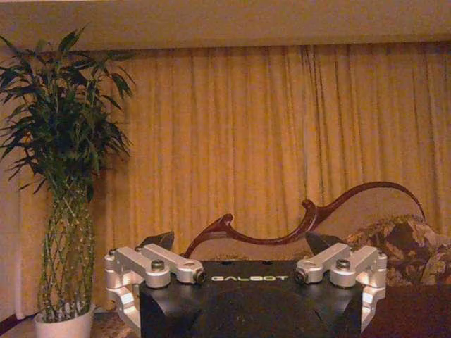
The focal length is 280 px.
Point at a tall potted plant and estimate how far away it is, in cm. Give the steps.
Pixel: (61, 127)
Opposite edges: (66, 36), (66, 320)
Apparent span = 320 − 36 = 284 px
Real span ≈ 171.1 cm
Distance from the camera = focal length × real span / apparent span = 280 × 171.1 / 284 = 168.7 cm
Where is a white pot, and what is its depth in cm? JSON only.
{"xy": [77, 327], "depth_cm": 164.5}
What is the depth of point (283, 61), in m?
2.49
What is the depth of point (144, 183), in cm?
241.3
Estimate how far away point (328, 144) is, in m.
2.45
